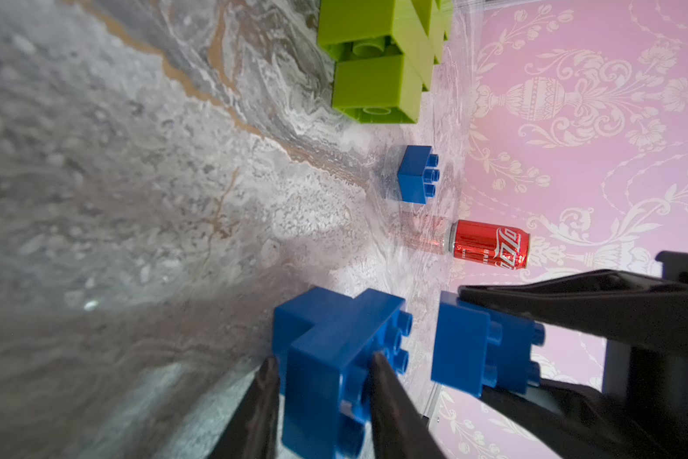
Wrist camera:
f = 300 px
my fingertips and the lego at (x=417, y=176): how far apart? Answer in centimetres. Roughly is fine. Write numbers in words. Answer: Sixteen centimetres
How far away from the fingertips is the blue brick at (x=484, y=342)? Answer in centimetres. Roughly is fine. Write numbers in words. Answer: Seven centimetres
